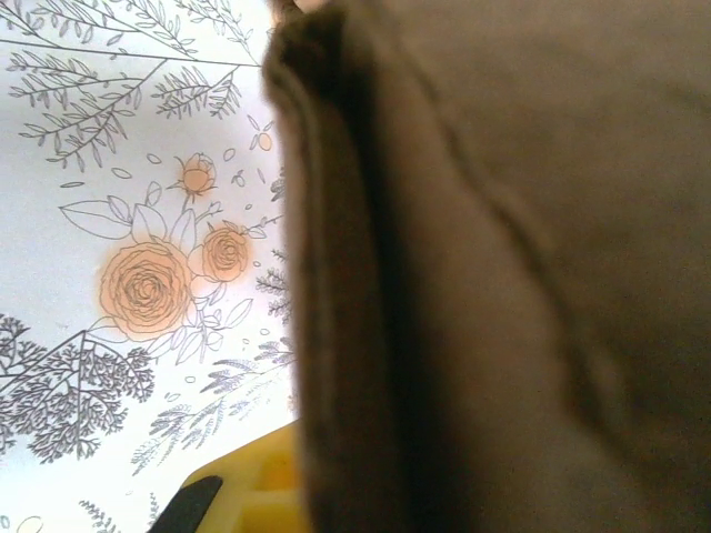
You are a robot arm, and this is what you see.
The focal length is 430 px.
Question: Of the spot at pixel (0, 239) and the spot at pixel (103, 419), which sits deeper in the scene? Answer in a sentence.
Answer: The spot at pixel (103, 419) is more distant.

Question: Tell me how far into the scene the spot at pixel (288, 443) sits, measured from the camera. Tell me briefly.
Answer: Close to 75 mm.

Question: What's the depth of the spot at pixel (6, 291) in this frame? Answer in a sentence.
Answer: The spot at pixel (6, 291) sits about 141 mm away.

